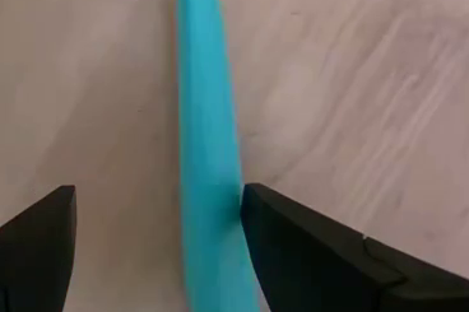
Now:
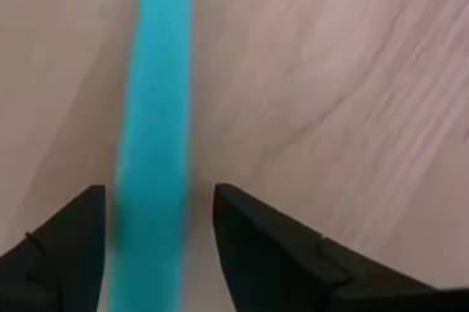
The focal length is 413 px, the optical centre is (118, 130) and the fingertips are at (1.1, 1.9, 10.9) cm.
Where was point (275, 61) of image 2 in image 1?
[237, 127]
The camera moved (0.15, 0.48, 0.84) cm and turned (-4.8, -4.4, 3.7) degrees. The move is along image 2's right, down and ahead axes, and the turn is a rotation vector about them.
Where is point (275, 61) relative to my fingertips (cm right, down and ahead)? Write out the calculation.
Same point in image 1: (237, 127)
Lens distortion: small
With the camera's turn undone = (237, 127) rotated by (4.8, 4.4, -3.7) degrees = (271, 83)
Parallax in y = 83 − 61 = 22 px
Pixels from centre = 83 − 130 = -47 px
Depth = (focal length × move down − pixels from centre × move ahead) ÷ parallax = (413 × 0.48 − (-47) × 0.84) ÷ 22 = (198.24 − (-39.48)) ÷ 22 = 237.72 ÷ 22 = 10.8 cm
Right of the camera = (x − centre x) × depth ÷ focal length = (275 − 118) × 10.8 ÷ 413 = 4.1 cm
Down from the camera = (y − centre y) × depth ÷ focal length = (61 − 130) × 10.8 ÷ 413 = -1.8 cm
Offset = (right, down, depth) − fingertips = (4.1, -1.8, 10.8) − (1.1, 1.9, 10.9) = (3.0, -3.7, -0.1) cm
Between the fingers? no
